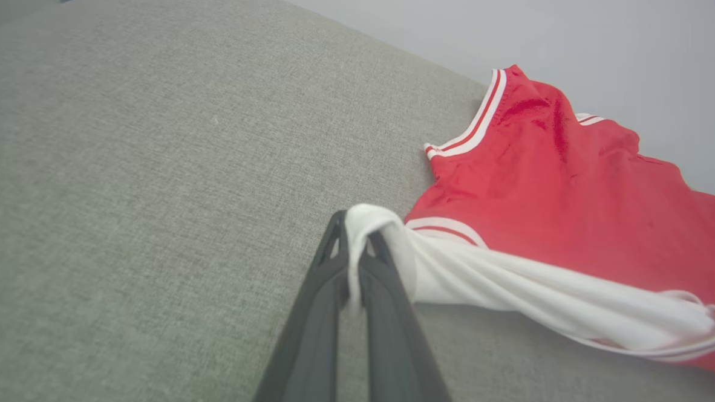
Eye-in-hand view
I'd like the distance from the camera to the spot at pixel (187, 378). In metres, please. 0.109 m.
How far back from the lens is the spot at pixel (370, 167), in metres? 0.194 m.
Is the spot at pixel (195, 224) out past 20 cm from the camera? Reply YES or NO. NO.
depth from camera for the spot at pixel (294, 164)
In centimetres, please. 17.8 cm.
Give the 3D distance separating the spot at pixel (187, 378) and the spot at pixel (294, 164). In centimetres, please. 11.5 cm.
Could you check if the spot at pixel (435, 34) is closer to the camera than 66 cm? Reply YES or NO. YES.
